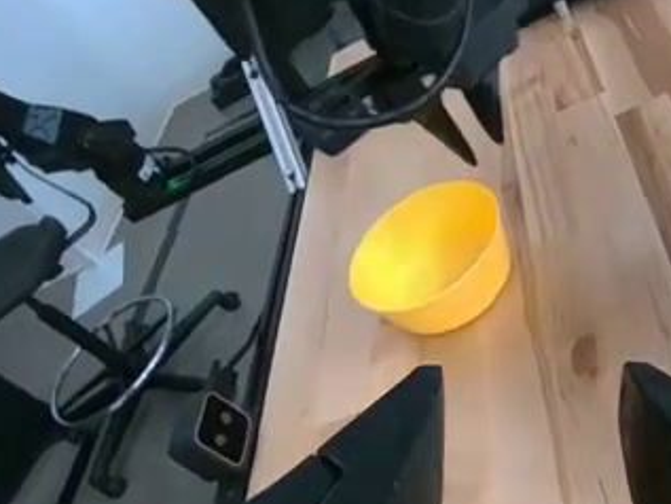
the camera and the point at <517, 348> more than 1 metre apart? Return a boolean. False
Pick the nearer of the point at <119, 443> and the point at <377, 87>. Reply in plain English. The point at <377, 87> is nearer the lens.
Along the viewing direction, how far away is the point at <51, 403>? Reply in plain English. 2.39 metres from the camera.
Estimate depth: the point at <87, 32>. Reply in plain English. 3.21 metres from the camera.
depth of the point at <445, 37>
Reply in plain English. I'd say 0.35 metres.
